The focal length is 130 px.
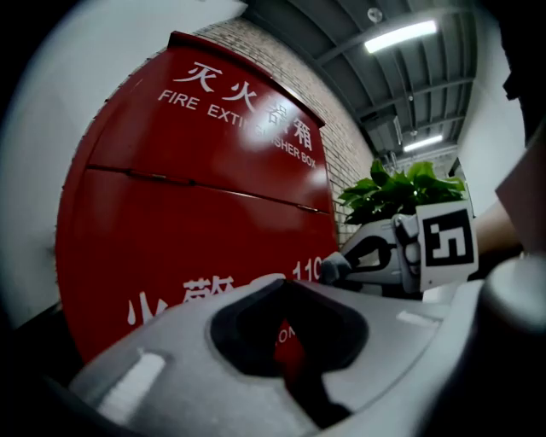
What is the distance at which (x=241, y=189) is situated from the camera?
11.8cm

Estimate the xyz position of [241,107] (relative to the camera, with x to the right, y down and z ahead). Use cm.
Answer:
(-4.5, -13.4, 12.5)

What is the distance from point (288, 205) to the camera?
0.156 metres

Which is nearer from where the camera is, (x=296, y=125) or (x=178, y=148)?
(x=178, y=148)

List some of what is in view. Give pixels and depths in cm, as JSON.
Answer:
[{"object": "green potted plant", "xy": [397, 192], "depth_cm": 33.4}]

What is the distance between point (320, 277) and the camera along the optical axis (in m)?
0.180

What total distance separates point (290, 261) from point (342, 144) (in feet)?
4.048

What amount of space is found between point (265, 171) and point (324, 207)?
0.124 m

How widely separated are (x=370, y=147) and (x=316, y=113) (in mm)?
3731

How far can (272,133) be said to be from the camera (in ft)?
0.506

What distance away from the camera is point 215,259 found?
0.309 ft

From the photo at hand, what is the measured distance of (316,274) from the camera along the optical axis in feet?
0.577

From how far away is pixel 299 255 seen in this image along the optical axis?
158mm

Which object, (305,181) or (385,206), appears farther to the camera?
(385,206)

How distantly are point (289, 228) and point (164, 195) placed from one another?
12.6 cm

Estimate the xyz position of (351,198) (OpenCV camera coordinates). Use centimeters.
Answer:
(31.3, -7.8, 49.8)

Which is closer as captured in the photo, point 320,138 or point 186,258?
point 186,258

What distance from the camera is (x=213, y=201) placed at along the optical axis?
99mm
